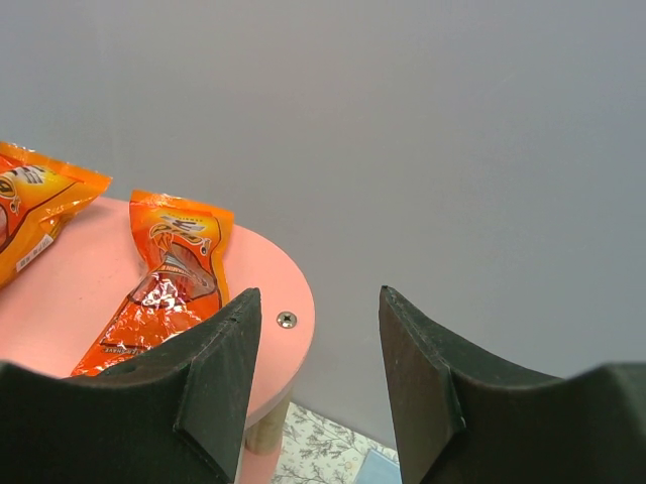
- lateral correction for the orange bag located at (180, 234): left
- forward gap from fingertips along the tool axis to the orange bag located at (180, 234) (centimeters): 8.0
